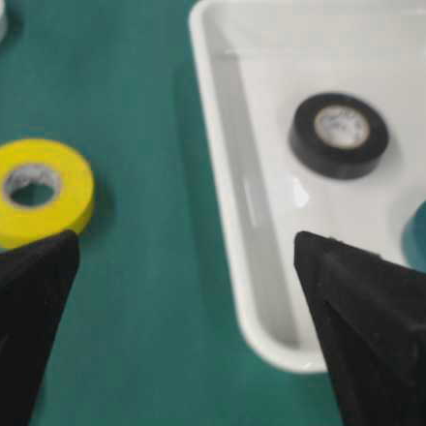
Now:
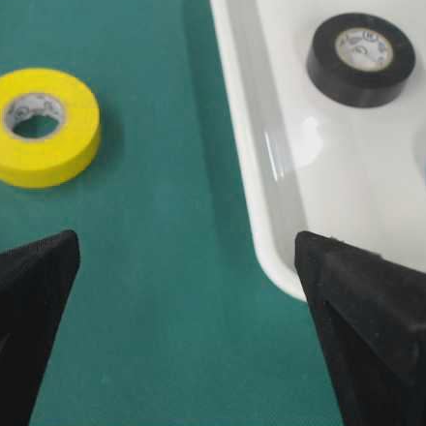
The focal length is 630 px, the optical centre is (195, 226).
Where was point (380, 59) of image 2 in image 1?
[357, 136]
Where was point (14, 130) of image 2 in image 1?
[11, 198]
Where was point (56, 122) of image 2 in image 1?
[52, 191]
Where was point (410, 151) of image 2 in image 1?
[385, 222]
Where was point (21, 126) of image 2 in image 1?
[19, 194]
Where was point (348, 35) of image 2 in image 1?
[327, 112]
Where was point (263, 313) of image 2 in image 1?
[247, 377]
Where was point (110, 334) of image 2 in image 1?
[100, 397]
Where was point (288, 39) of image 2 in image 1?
[271, 114]
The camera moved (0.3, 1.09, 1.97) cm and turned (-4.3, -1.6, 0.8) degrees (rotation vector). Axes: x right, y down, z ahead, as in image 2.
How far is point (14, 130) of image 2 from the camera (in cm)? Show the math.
Same point in image 1: (11, 198)
Lens distortion: small
With the camera's turn undone = (11, 198) rotated by (4.3, 1.6, -0.8) degrees = (28, 153)
Parallax in y = 153 − 130 = 23 px
Pixels from centre = 153 − 226 = -73 px
Depth = (focal length × move down − pixels from centre × move ahead) / parallax = (630 × 1.09 − (-73) × 1.97) / 23 = (686.7 − (-143.81)) / 23 = 830.51 / 23 = 36.1 cm
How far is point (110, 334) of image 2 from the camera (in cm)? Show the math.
Same point in image 1: (100, 397)
Lens distortion: small
With the camera's turn undone = (100, 397) rotated by (4.3, 1.6, -0.8) degrees = (121, 348)
Parallax in y = 348 − 334 = 14 px
Pixels from centre = 348 − 226 = 122 px
Depth = (focal length × move down − pixels from centre × move ahead) / parallax = (630 × 1.09 − 122 × 1.97) / 14 = (686.7 − 240.34) / 14 = 446.36 / 14 = 31.9 cm
